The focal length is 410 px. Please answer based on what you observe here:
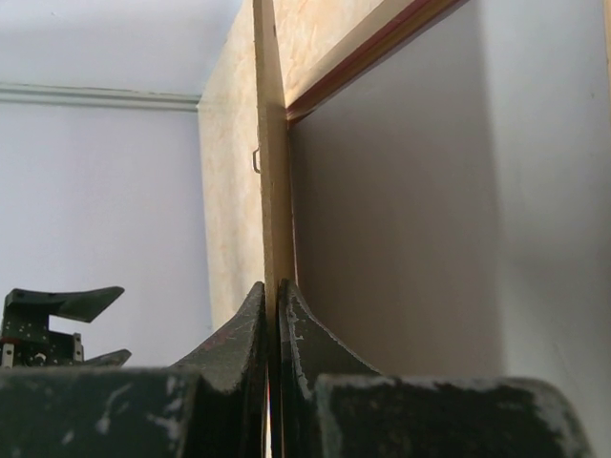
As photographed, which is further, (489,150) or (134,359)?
(134,359)

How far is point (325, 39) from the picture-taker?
35.4 centimetres

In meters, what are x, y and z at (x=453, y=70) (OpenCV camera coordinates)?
(0.079, -0.084, 0.222)

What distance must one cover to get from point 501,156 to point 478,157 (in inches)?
0.54

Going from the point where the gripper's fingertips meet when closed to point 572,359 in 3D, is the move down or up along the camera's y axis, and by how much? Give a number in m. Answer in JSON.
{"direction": "down", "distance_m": 0.032}

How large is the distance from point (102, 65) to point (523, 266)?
0.814 m

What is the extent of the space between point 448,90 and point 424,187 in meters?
0.055

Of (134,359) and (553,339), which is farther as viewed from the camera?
(134,359)

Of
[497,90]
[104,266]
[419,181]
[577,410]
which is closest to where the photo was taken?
[577,410]

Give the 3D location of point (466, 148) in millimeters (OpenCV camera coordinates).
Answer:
(83, -42, 218)

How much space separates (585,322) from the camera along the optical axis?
16.6cm

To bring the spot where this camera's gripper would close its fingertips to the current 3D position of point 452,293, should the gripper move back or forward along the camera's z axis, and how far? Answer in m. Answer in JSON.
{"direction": "forward", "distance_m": 0.083}

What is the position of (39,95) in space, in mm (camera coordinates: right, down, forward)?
(-544, -272, 814)

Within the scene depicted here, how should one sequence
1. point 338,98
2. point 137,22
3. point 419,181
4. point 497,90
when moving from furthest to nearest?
point 137,22, point 338,98, point 419,181, point 497,90

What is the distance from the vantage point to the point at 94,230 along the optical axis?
33.29 inches

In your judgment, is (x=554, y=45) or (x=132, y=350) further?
(x=132, y=350)

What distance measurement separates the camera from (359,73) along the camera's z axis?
0.306m

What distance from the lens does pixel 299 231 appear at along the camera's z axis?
423 mm

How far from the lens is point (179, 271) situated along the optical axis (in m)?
0.903

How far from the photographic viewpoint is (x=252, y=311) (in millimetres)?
109

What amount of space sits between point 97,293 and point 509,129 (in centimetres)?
47.5

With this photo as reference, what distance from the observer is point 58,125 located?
2.759 feet

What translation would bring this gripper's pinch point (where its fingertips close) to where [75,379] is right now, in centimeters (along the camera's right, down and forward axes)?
(-0.8, -0.9, -11.6)

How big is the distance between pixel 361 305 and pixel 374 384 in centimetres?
29.2

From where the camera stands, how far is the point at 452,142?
0.226 meters

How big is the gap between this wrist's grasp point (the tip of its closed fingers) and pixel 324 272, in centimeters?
23.0
